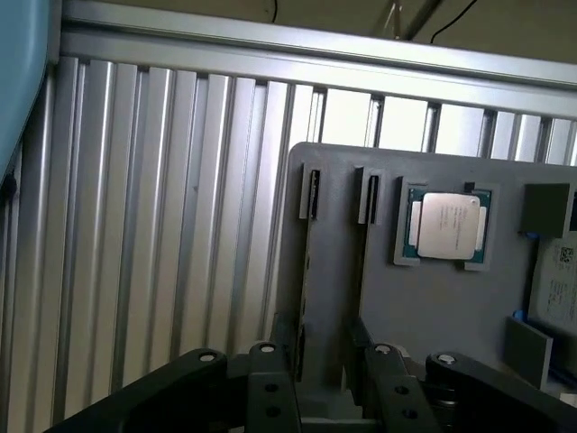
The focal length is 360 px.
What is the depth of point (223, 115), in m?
0.240
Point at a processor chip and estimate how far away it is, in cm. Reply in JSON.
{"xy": [449, 229], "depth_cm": 22.6}
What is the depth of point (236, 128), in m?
0.240
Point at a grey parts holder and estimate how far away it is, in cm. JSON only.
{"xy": [435, 306], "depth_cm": 24.3}
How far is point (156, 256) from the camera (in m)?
0.247
